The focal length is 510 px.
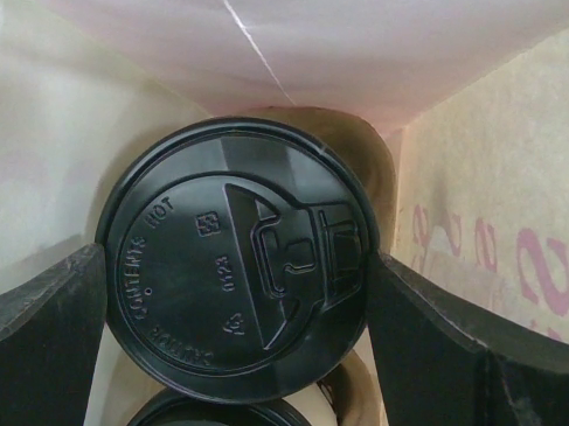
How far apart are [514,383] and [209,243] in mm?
91

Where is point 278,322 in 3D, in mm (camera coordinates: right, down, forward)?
(-2, 31, 145)

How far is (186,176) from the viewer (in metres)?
0.14

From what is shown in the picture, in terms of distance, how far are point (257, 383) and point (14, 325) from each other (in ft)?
0.25

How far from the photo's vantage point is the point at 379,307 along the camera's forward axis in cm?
13.3

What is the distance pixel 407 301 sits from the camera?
112 mm

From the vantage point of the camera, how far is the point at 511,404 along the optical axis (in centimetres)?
7.1

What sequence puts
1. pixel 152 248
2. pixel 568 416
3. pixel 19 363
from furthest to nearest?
pixel 152 248 > pixel 19 363 > pixel 568 416

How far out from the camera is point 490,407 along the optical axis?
2.99 inches

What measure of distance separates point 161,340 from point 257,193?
5.0 centimetres

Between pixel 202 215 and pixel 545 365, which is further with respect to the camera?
pixel 202 215

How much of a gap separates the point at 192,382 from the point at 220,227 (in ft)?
0.15

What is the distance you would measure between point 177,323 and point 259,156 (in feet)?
0.17

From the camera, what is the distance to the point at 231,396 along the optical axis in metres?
0.15

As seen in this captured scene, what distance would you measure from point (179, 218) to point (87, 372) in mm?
47

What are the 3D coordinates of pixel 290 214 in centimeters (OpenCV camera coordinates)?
(0.1, 0.0, 14.5)

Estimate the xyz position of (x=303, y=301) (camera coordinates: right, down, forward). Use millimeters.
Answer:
(5, 25, 144)

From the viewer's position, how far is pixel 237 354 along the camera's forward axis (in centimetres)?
14.5

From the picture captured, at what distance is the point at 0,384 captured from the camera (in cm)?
8.0

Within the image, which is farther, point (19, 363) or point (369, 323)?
point (369, 323)

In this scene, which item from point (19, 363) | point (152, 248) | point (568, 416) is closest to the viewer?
point (568, 416)

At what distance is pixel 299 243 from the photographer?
14.5 cm

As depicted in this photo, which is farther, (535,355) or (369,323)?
(369,323)
